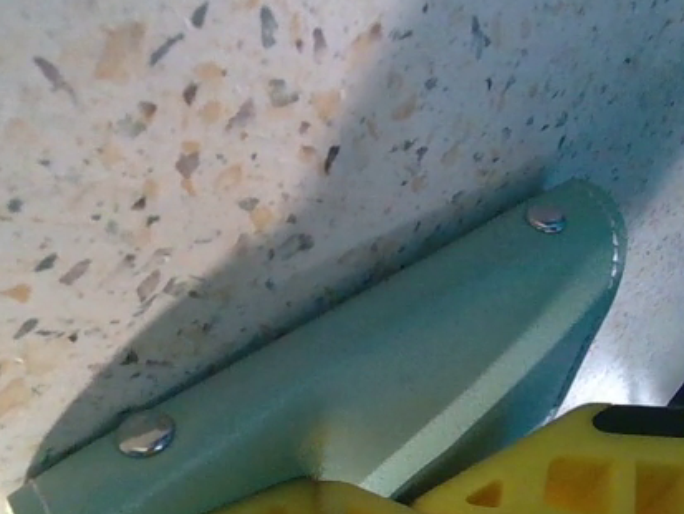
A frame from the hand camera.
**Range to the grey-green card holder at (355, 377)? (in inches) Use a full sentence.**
The camera's distance to the grey-green card holder at (355, 377) comes out to 3.3 inches.

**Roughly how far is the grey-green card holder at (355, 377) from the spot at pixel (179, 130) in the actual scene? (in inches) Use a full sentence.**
The estimated distance from the spot at pixel (179, 130) to the grey-green card holder at (355, 377) is 1.6 inches.

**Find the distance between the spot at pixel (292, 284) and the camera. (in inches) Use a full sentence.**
The spot at pixel (292, 284) appears at a camera distance of 3.4 inches.

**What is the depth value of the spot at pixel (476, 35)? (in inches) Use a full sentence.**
The z-distance from the camera to the spot at pixel (476, 35) is 3.3 inches.

